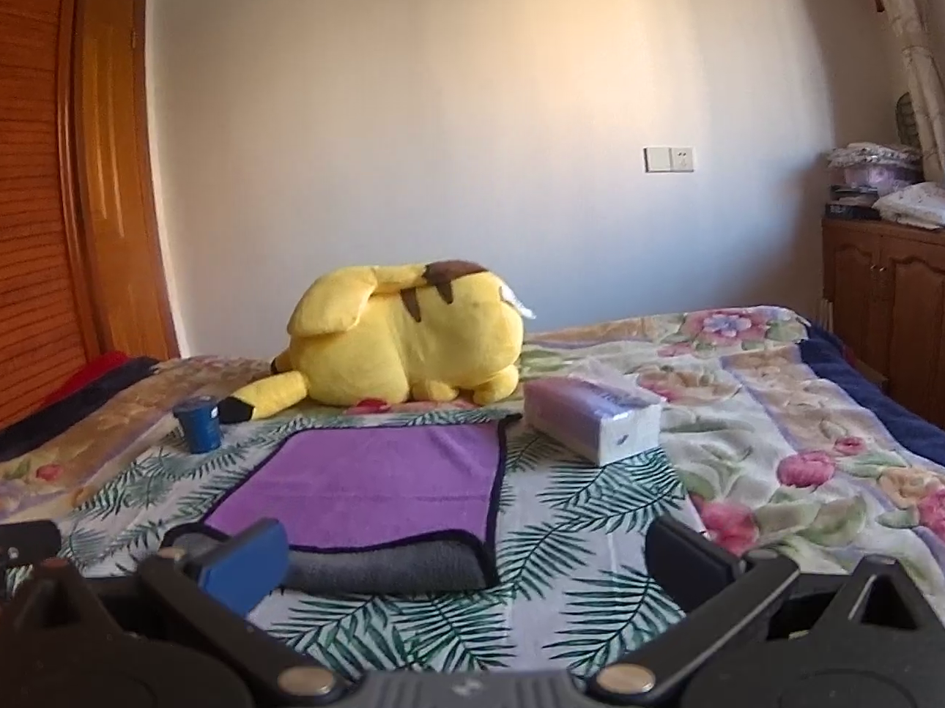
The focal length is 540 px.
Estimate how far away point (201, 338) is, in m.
2.036
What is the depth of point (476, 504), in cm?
49.7
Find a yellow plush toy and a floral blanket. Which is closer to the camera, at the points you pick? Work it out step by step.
Yellow plush toy: pixel (423, 332), depth ≈ 83.6 cm
Floral blanket: pixel (778, 457), depth ≈ 55.4 cm
Comparison: 55.4 < 83.6
Closer: floral blanket
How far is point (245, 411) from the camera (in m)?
0.778
